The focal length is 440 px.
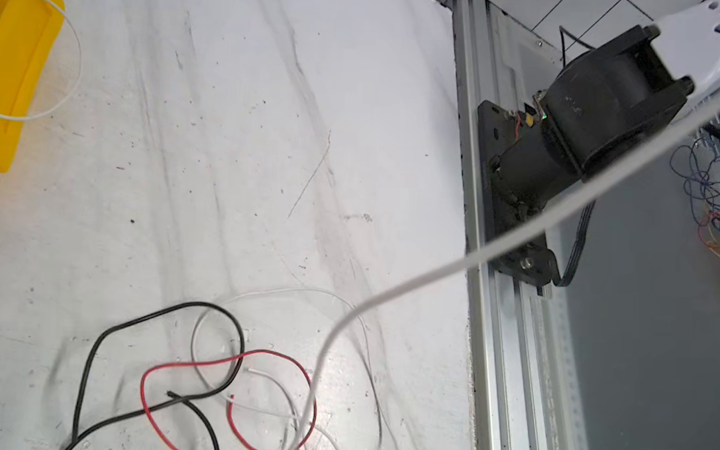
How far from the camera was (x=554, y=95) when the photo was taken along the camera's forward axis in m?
0.410

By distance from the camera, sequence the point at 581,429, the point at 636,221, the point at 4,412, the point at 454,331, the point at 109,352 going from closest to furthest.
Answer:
the point at 4,412
the point at 109,352
the point at 454,331
the point at 581,429
the point at 636,221

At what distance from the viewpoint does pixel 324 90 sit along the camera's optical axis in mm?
406

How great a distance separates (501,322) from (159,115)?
312mm

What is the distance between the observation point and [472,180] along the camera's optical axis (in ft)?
1.522

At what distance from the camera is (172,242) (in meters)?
0.264

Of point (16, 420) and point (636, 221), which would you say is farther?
point (636, 221)

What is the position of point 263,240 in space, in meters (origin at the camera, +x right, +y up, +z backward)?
(-0.066, -0.011, -0.302)

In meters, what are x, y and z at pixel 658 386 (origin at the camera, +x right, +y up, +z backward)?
(0.293, -0.155, -0.478)

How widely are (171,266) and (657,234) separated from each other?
0.599m

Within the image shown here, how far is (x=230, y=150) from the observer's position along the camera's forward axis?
321 millimetres

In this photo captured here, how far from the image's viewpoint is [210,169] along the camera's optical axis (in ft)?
0.997

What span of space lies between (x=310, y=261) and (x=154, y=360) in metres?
0.126

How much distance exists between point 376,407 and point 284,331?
79 millimetres

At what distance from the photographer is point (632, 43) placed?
38.3cm

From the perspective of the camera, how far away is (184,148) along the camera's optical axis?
30.1 cm

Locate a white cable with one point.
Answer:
(414, 280)

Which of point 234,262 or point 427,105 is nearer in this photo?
point 234,262

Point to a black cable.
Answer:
(81, 393)
